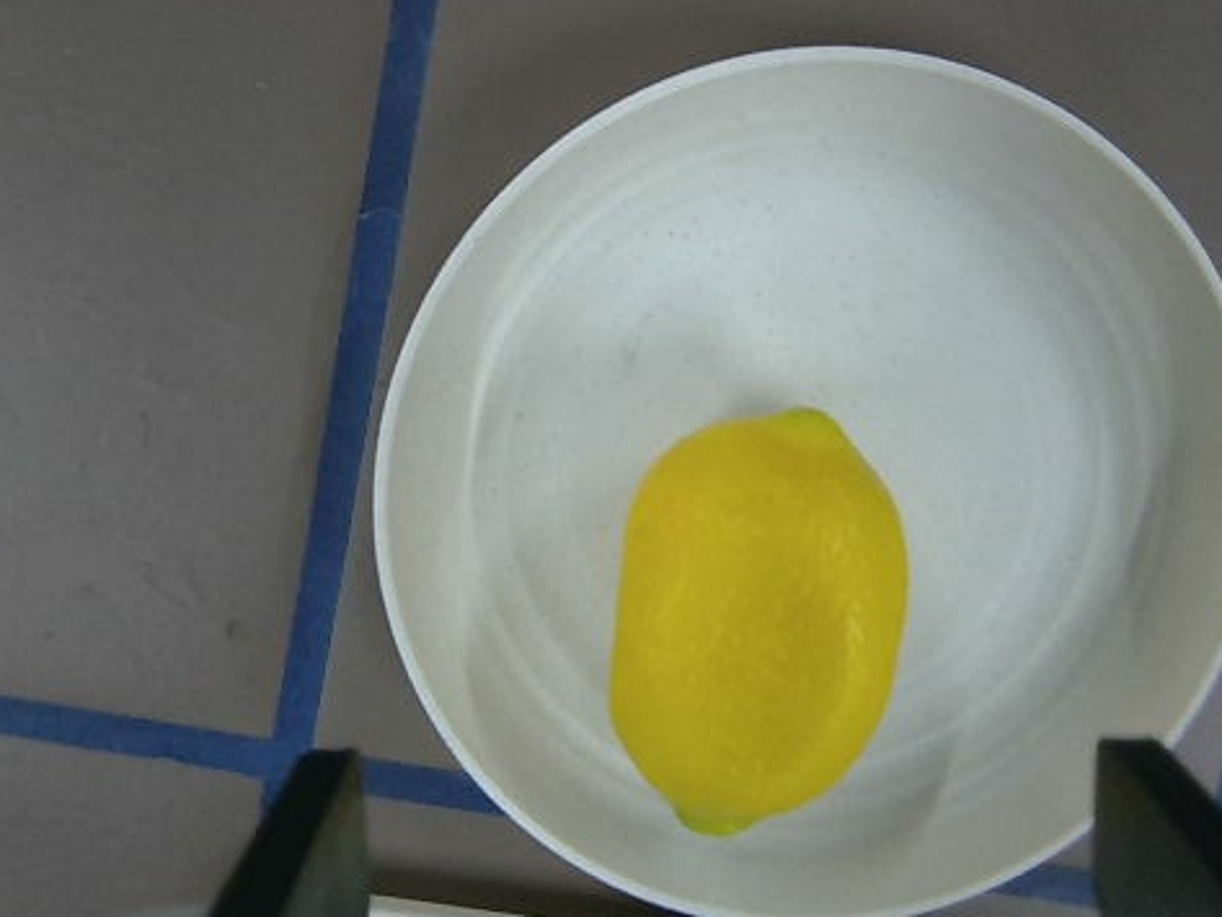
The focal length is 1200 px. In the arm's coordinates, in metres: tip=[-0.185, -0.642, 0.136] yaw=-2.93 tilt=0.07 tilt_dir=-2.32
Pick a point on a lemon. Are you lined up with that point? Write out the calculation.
Lemon: pixel (763, 597)
Spot straight below the gripper: (668, 594)
Offset right in the picture: about 0.019 m
Offset up in the picture: about 0.001 m
Picture right, in the arm's axes = (cos(yaw), sin(yaw)) = (cos(-2.93), sin(-2.93)) = (-0.978, -0.210)
Picture up, in the arm's axes = (-sin(yaw), cos(yaw)) = (0.210, -0.978)
Move = offset right * picture right + offset up * picture up = 0.019 * (-0.978, -0.210) + 0.001 * (0.210, -0.978) = (-0.018, -0.005) m
Target = tip + move = (-0.185, -0.642) + (-0.018, -0.005) = (-0.203, -0.647) m
Distance to move = sqrt((-0.018)^2 + (-0.005)^2) = 0.019 m
Lined up (within 0.02 m)? 0.019 < 0.02, so yes
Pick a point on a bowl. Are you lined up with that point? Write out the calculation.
Bowl: pixel (890, 241)
Spot straight below the gripper: (668, 594)
Offset right in the picture: about 0.056 m
Offset up in the picture: about 0.071 m
Picture right, in the arm's axes = (cos(yaw), sin(yaw)) = (cos(-2.93), sin(-2.93)) = (-0.978, -0.210)
Picture up, in the arm's axes = (-sin(yaw), cos(yaw)) = (0.210, -0.978)
Move = offset right * picture right + offset up * picture up = 0.056 * (-0.978, -0.210) + 0.071 * (0.210, -0.978) = (-0.040, -0.081) m
Target = tip + move = (-0.185, -0.642) + (-0.040, -0.081) = (-0.225, -0.723) m
Distance to move = sqrt((-0.040)^2 + (-0.081)^2) = 0.090 m
Lined up (within 0.02 m)? 0.090 >= 0.02, so no
